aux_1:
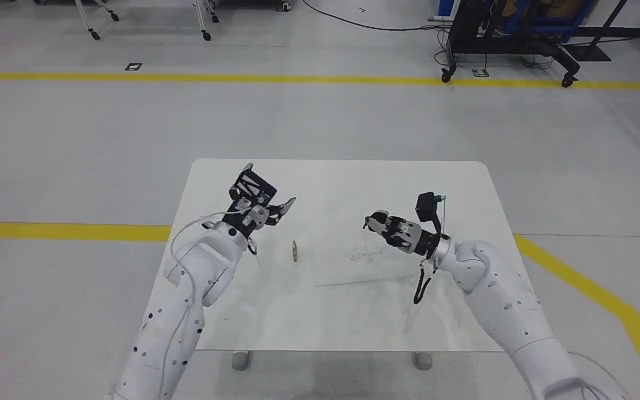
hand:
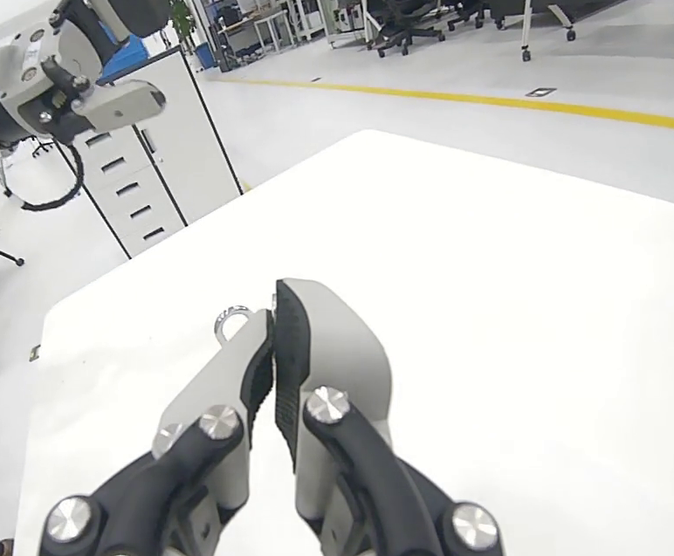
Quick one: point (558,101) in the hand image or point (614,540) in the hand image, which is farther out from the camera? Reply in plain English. The farther one is point (558,101) in the hand image.
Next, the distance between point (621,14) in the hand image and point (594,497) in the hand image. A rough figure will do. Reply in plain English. That's roughly 161 in.
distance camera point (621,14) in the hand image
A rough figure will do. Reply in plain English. Maybe 128 in.
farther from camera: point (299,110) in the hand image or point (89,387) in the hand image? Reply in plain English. Point (299,110) in the hand image, by depth.
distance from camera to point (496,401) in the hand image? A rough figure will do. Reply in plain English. About 11 in from the camera.
